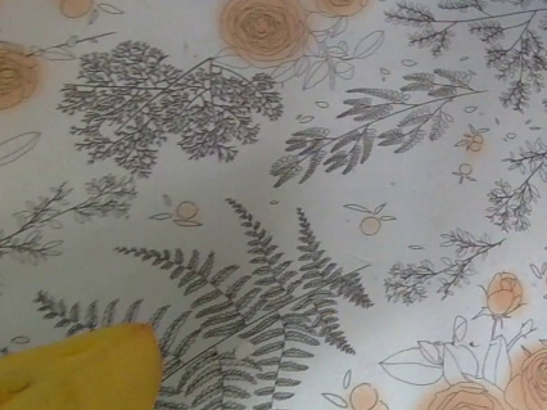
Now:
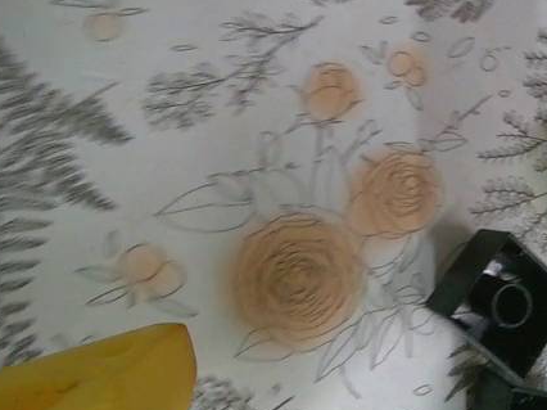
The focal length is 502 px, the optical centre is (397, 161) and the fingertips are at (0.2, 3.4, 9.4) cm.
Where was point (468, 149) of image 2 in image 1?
out of view
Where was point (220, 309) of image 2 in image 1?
out of view
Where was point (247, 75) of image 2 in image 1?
[452, 272]
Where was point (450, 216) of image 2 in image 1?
out of view
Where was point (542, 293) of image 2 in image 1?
out of view
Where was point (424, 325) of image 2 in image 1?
out of view
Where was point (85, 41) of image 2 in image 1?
[356, 234]
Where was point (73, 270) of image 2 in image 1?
[321, 393]
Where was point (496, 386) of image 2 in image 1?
out of view
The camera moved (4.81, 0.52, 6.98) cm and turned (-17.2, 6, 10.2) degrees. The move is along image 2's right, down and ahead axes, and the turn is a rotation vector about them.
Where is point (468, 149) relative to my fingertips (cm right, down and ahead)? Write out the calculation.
Match in image 1: out of view, so can't triangulate
Depth ≈ 17.0 cm
Right of the camera = (x - centre x) * depth / focal length = (468 - 397) * 17.0 / 502 = 2.4 cm
Down from the camera = (y - centre y) * depth / focal length = (149 - 161) * 17.0 / 502 = -0.4 cm
Offset = (right, down, depth) - fingertips = (2.4, -0.4, 17.0) - (0.2, 3.4, 9.4) = (2.2, -3.8, 7.6) cm
Would closing now pinch that exact spot? no
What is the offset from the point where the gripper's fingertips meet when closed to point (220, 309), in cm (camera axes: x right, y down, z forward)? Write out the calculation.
Match in image 1: out of view, so can't triangulate
Depth ≈ 14.3 cm
Right of the camera = (x - centre x) * depth / focal length = (220 - 397) * 14.3 / 502 = -5.0 cm
Down from the camera = (y - centre y) * depth / focal length = (309 - 161) * 14.3 / 502 = 4.2 cm
Offset = (right, down, depth) - fingertips = (-5.0, 4.2, 14.3) - (0.2, 3.4, 9.4) = (-5.2, 0.8, 4.9) cm
Would closing now pinch that exact spot? no
